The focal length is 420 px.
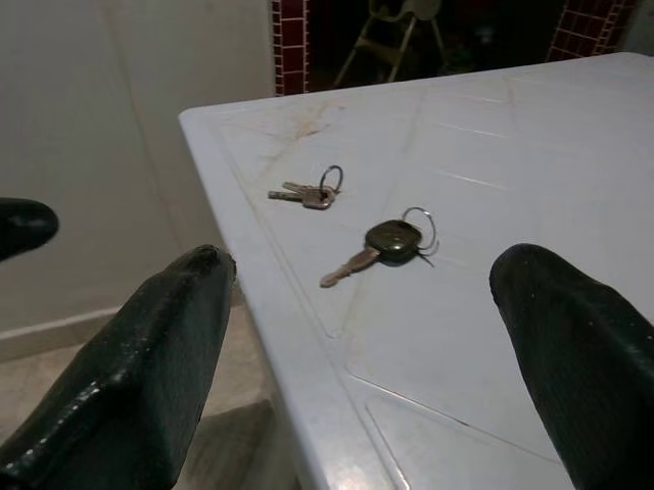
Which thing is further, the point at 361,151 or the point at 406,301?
the point at 361,151

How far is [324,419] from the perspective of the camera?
0.183 m

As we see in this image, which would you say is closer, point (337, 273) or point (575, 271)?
point (575, 271)

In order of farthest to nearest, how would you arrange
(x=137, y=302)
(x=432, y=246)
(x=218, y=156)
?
1. (x=218, y=156)
2. (x=432, y=246)
3. (x=137, y=302)

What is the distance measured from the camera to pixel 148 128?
843 mm

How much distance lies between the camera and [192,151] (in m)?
0.385

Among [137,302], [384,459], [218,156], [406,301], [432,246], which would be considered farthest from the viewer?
[218,156]

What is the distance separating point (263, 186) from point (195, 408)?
27.1 cm

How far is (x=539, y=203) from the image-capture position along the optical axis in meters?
0.321

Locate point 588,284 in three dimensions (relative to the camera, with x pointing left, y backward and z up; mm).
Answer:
(-49, -76, -8)

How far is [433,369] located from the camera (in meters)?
0.203

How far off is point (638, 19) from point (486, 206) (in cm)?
113.1

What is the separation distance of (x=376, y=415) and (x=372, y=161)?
0.792 ft

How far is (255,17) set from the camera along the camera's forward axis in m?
0.798

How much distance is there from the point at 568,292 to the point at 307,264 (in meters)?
0.195

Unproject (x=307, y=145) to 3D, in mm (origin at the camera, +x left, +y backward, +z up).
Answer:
(16, -397, 92)

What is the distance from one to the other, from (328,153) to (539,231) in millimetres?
190

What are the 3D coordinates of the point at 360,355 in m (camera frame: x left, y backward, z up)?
(-0.018, -0.209, -0.058)

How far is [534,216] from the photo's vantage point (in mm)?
307

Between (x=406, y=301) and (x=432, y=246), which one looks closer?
(x=406, y=301)

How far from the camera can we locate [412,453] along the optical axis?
17.0 centimetres

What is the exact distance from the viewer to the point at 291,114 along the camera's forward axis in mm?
456

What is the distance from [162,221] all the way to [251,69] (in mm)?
391
